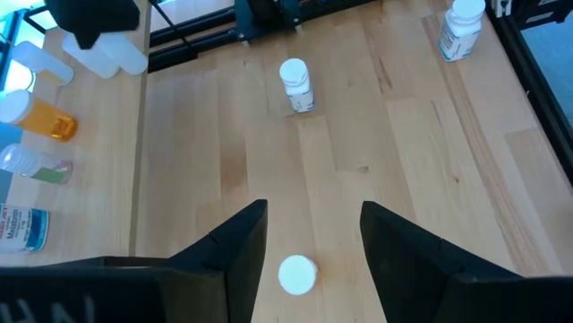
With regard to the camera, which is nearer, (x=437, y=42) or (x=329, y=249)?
(x=329, y=249)

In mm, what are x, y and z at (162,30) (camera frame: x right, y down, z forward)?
(-267, -282, 605)

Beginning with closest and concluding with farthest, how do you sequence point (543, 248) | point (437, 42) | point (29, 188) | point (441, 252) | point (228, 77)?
1. point (441, 252)
2. point (543, 248)
3. point (29, 188)
4. point (437, 42)
5. point (228, 77)

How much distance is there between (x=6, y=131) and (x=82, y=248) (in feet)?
0.912

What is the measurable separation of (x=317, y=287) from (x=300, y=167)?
176mm

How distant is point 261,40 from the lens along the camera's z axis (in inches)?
22.01

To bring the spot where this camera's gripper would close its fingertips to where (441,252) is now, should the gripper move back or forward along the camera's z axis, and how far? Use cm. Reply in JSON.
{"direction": "back", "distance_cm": 4.5}

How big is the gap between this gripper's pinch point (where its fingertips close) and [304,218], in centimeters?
32.4

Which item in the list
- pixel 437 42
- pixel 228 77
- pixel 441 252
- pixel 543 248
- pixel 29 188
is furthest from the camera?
pixel 228 77

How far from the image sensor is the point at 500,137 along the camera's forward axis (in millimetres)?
398

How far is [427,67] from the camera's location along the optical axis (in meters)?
0.458

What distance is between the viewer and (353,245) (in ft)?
1.311

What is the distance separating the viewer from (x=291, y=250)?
417mm

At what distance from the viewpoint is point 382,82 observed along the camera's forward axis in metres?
0.468

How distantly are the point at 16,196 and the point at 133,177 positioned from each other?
0.180 meters

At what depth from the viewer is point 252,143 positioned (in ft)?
1.609

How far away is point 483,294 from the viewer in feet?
0.147

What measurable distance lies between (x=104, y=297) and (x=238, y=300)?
3.9 cm

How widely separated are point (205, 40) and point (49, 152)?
33.4cm

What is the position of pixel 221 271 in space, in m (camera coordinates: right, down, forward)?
(-0.014, 0.022, 0.059)

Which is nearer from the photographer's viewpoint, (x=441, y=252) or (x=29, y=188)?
(x=441, y=252)

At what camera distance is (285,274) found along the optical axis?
0.345m

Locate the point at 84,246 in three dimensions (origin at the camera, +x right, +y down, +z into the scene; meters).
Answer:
(-0.236, 0.094, 0.330)

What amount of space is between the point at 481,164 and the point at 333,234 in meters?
0.224

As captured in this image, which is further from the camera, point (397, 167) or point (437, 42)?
point (437, 42)

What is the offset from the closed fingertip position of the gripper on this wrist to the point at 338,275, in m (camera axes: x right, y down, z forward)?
(0.057, 0.132, 0.282)

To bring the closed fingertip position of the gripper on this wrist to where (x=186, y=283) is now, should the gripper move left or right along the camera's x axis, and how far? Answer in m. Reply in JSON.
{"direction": "left", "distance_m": 0.026}
